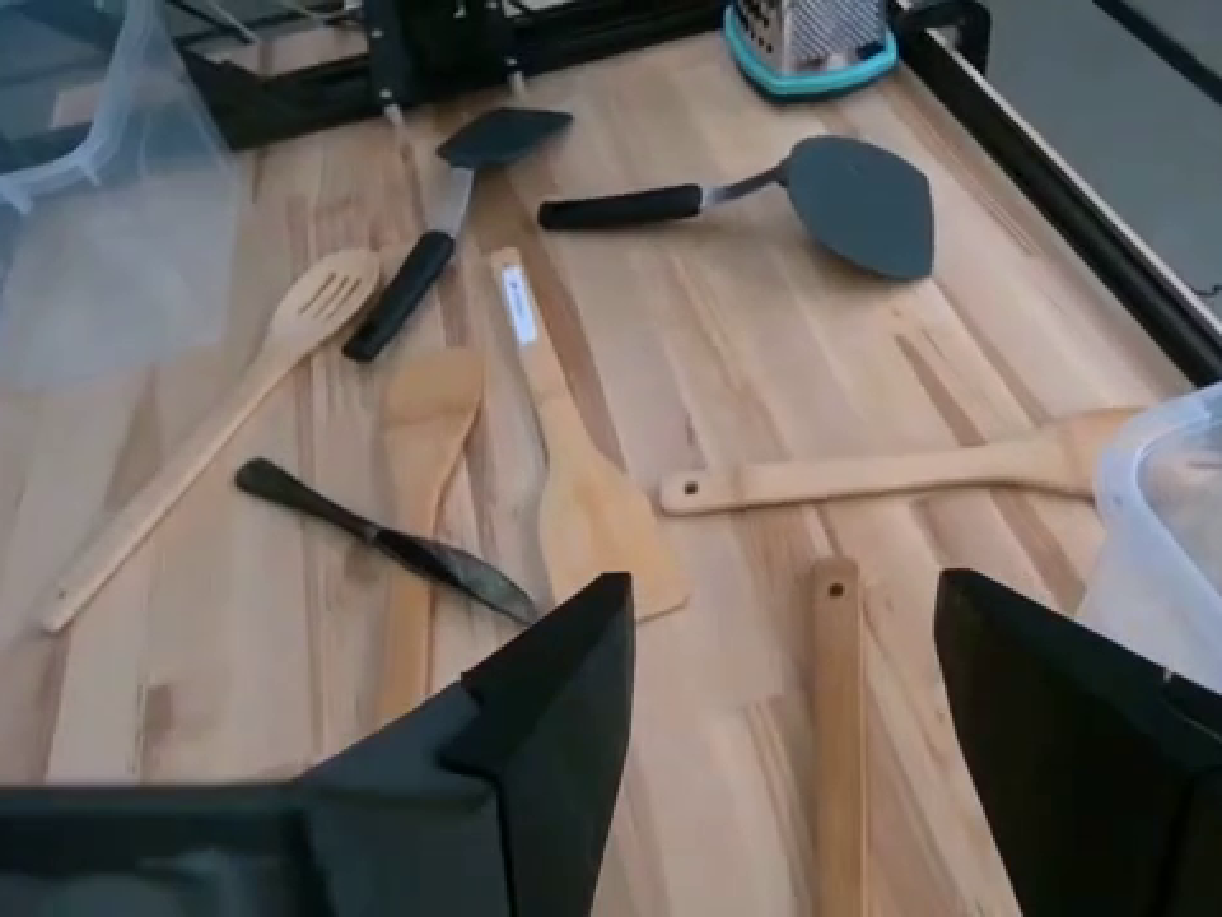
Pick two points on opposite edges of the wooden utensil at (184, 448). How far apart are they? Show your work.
Physical span: about 29.1 cm
Edge pixels: (51, 593), (369, 249)
Span in the image = sqrt((369 - 51)^2 + (593 - 249)^2) = 468 px
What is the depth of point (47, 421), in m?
0.530
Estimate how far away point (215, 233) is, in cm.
59.1
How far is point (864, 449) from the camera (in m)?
0.464
